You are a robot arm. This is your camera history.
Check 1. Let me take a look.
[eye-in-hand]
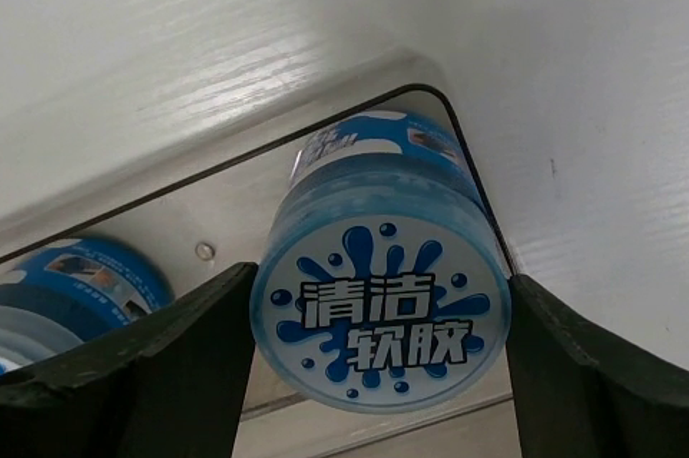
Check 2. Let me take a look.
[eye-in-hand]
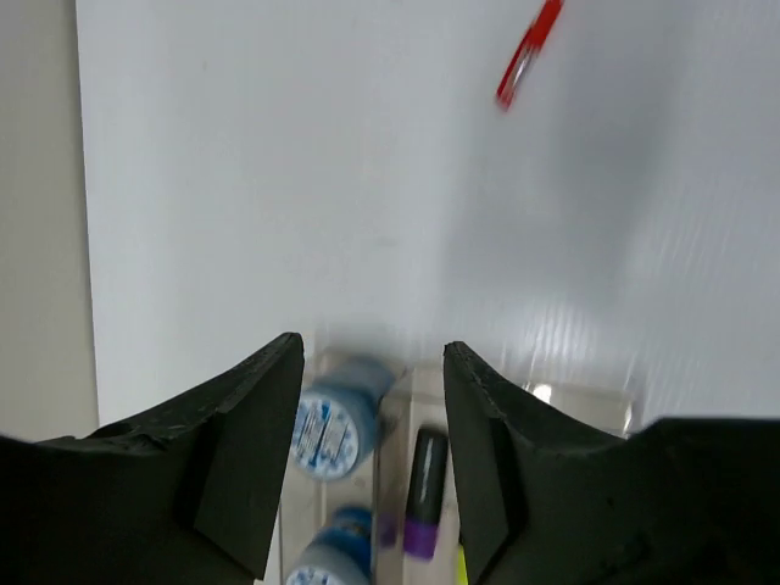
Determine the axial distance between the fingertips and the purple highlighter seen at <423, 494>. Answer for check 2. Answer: That'd be 0.031 metres.
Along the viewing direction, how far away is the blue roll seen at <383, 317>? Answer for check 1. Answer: Approximately 0.131 metres.
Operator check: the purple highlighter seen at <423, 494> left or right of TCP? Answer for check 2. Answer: Right for the purple highlighter seen at <423, 494>.
